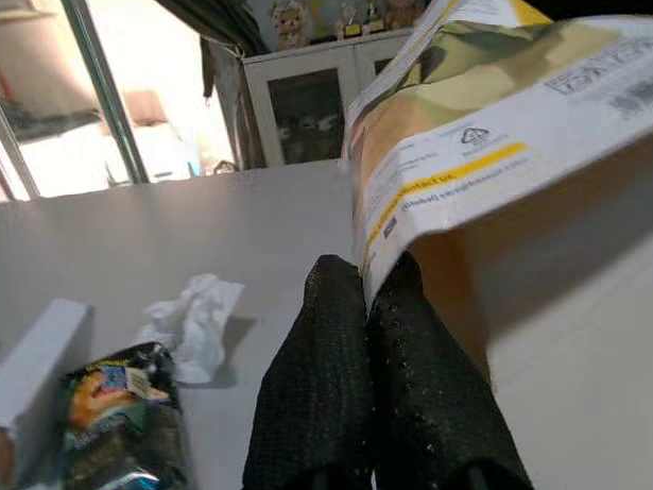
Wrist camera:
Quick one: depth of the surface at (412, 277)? 0.079 m
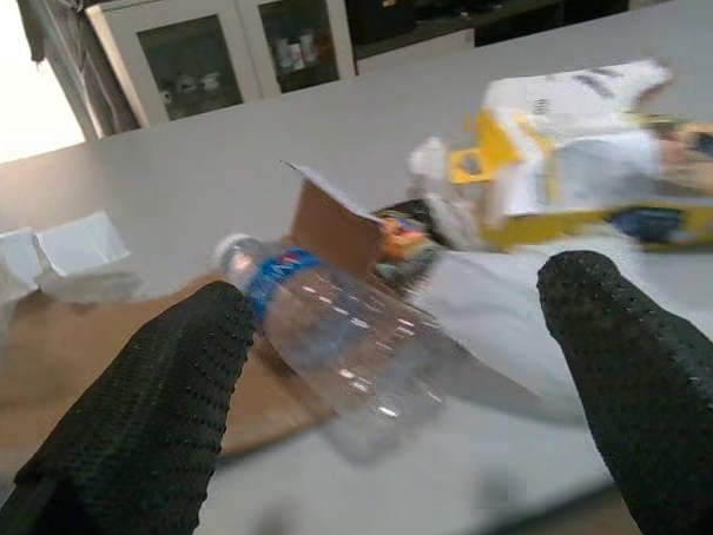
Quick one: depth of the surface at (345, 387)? 0.187 m
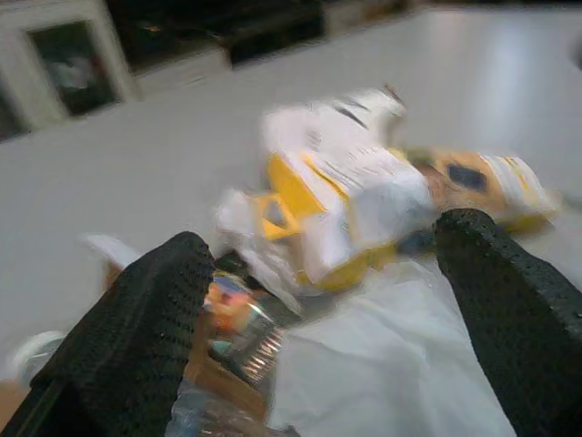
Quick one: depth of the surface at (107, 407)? 0.057 m
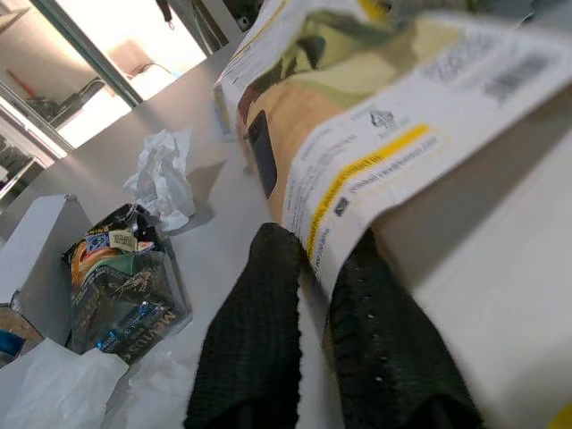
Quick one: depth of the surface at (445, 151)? 0.079 m
